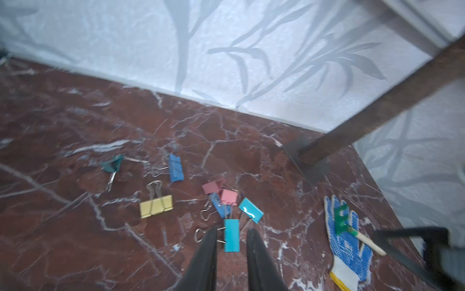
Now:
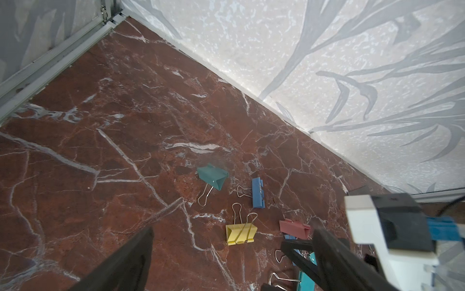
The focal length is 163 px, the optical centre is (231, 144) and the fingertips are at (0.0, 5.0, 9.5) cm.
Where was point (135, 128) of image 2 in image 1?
[26, 147]
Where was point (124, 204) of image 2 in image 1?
[18, 212]
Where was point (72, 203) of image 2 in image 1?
out of view
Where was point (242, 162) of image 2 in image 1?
[157, 147]
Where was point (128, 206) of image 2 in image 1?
[23, 213]
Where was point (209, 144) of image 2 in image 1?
[117, 142]
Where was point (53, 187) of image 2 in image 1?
out of view
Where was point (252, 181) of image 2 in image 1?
[169, 161]
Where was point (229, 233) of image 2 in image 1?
[142, 208]
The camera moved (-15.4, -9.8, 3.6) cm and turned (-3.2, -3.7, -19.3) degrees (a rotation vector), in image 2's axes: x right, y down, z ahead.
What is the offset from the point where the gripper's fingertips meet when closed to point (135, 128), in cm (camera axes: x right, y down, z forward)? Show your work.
In image 1: (26, 147)
Lens distortion: small
Corrected for the turn = (26, 147) rotated by (3.2, 3.7, 19.3) degrees = (60, 76)
Parallax in x = 60 - 135 = -75 px
Pixels from centre = 60 - 231 = -171 px
Depth = (focal length × move right - pixels from centre × move ahead) / parallax = (163 × (-15.4) - (-171) × 3.6) / (-75) = (-2510.2 - (-615.6)) / (-75) = -1894.6 / (-75) = 25.3 cm
Right of the camera ≈ -15.0 cm
Down from the camera ≈ -2.3 cm
Offset = (right, down, depth) - fingertips = (-15.0, -2.3, 25.3) - (0.0, 5.0, 9.5) = (-15.0, -7.3, 15.8) cm
Between the fingers? no
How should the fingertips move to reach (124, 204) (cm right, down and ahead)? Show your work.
In image 1: (18, 212)
Lens distortion: small
Corrected for the turn = (18, 212) rotated by (3.2, 3.7, 19.3) degrees = (38, 131)
Parallax in x = 38 - 124 = -86 px
Pixels from centre = 38 - 231 = -193 px
Depth = (focal length × move right - pixels from centre × move ahead) / parallax = (163 × (-15.4) - (-193) × 3.6) / (-86) = (-2510.2 - (-694.8)) / (-86) = -1815.4 / (-86) = 21.1 cm
Right of the camera ≈ -13.9 cm
Down from the camera ≈ 7.2 cm
Offset = (right, down, depth) - fingertips = (-13.9, 7.2, 21.1) - (0.0, 5.0, 9.5) = (-13.9, 2.2, 11.6) cm
Between the fingers? no
